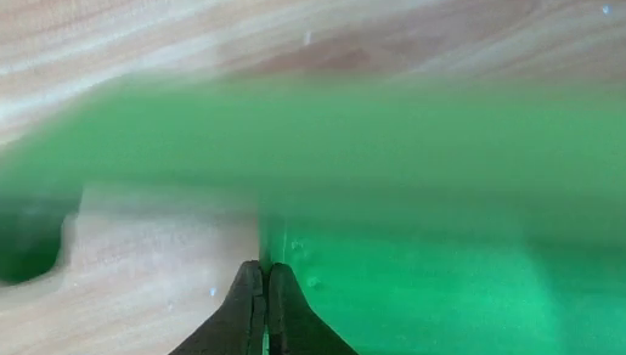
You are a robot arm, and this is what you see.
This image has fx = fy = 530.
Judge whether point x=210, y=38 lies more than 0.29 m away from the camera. no
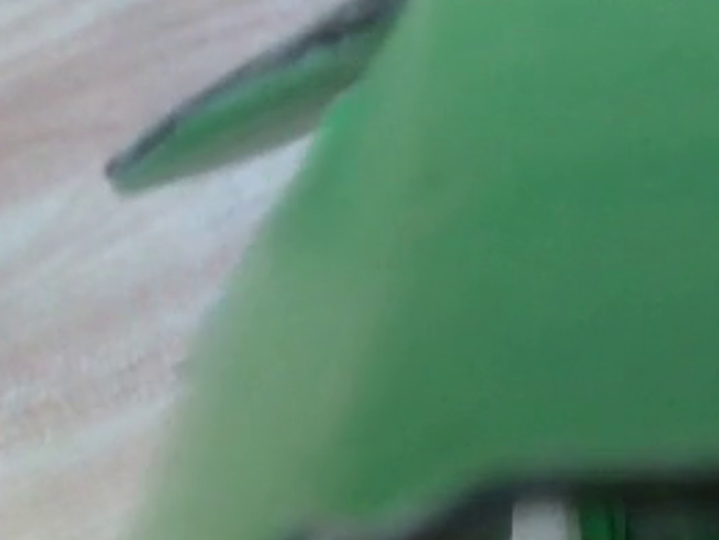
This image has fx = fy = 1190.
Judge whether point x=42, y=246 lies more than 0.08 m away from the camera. yes
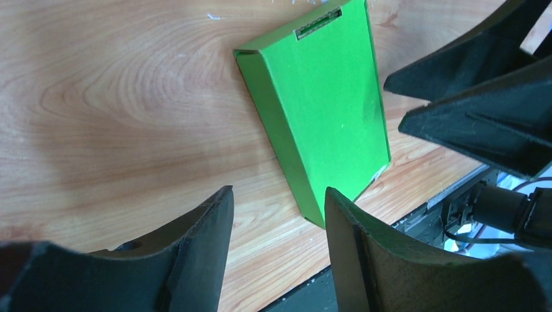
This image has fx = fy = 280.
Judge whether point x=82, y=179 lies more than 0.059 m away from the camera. yes
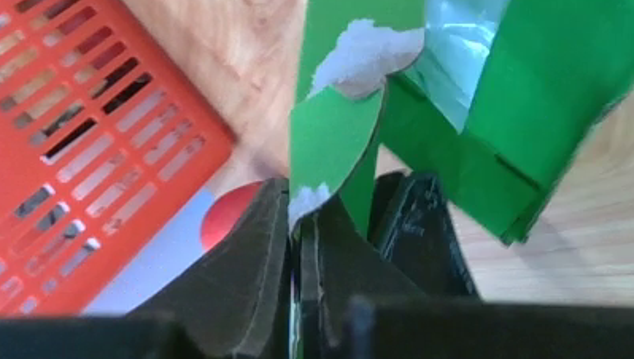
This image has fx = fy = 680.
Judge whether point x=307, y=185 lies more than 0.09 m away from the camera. yes
